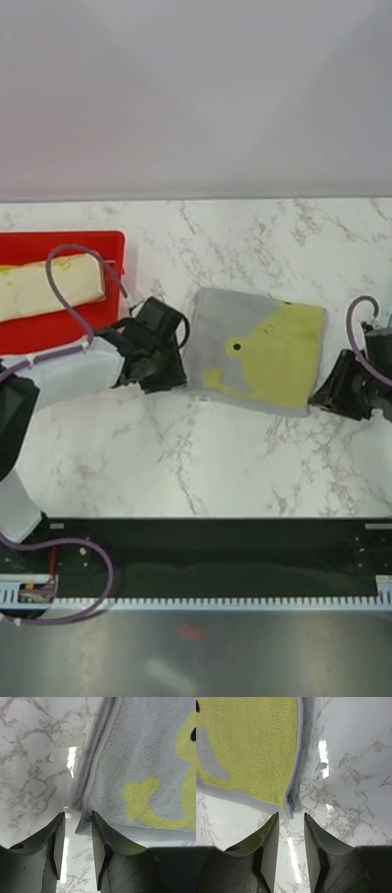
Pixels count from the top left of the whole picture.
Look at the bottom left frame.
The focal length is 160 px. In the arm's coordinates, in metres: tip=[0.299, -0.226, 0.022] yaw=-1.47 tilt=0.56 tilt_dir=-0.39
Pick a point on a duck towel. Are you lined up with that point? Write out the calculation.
Duck towel: at (151, 770)
Where the gripper would land: (74, 811)
Offset right in the image ≈ 0.075 m
Offset up in the image ≈ 0.038 m
Image right, in the arm's axes = (cos(yaw), sin(yaw)) = (cos(-1.47), sin(-1.47)) = (0.101, -0.995)
Image up, in the arm's axes = (-sin(yaw), cos(yaw)) = (0.995, 0.101)
Move = offset right × image right + offset up × image up = 0.075 × (0.101, -0.995) + 0.038 × (0.995, 0.101) = (0.045, -0.071) m
New position = tip + move = (0.299, -0.226) + (0.045, -0.071) = (0.344, -0.297) m
Length of the move = √(0.045² + (-0.071)²) = 0.084 m
Lined up (within 0.02 m)? 0.084 ≥ 0.02, so no
